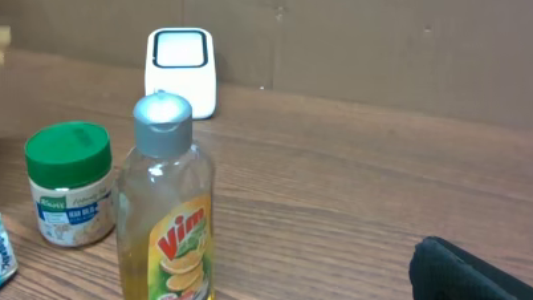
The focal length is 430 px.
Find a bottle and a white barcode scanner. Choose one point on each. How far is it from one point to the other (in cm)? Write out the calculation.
Bottle: at (165, 182), depth: about 22.8 cm
White barcode scanner: at (179, 49), depth: about 58.0 cm
Gap across the image: about 11.1 cm
Depth gap = 58.0 - 22.8 = 35.2 cm
Distance = sqrt(gap across the image^2 + depth gap^2) = sqrt(11.1^2 + 35.2^2) = 36.9 cm
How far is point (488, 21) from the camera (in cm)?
50.7
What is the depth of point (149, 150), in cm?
22.5
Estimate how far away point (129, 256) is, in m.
0.250
